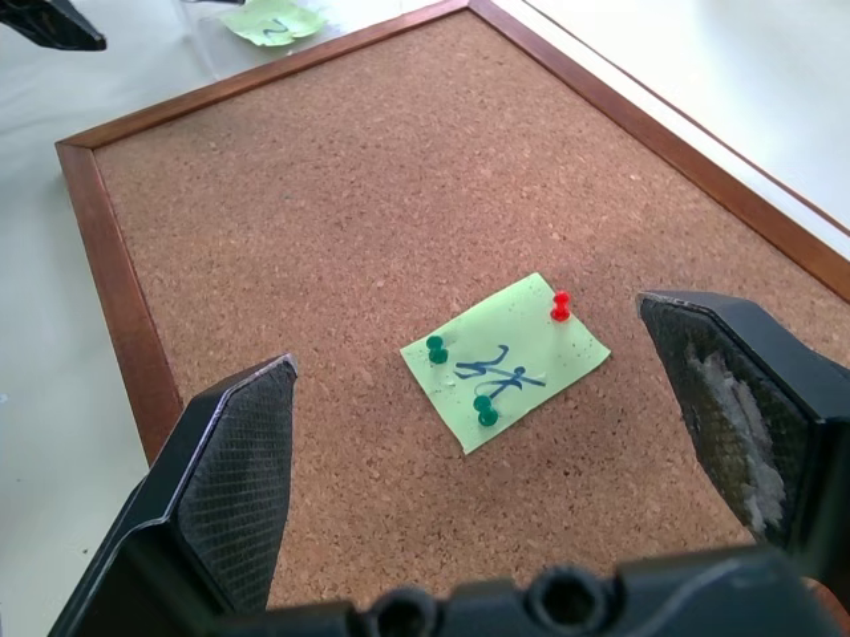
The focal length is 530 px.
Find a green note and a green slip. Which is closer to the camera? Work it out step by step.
Green note: at (505, 374), depth ≈ 21.7 cm
Green slip: at (274, 20), depth ≈ 37.5 cm
Depths: 21.7 < 37.5
Closer to the camera: green note
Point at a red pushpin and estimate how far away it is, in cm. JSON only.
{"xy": [559, 305], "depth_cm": 23.1}
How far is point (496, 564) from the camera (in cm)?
17.8
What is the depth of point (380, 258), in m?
0.251
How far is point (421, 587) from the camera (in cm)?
17.5
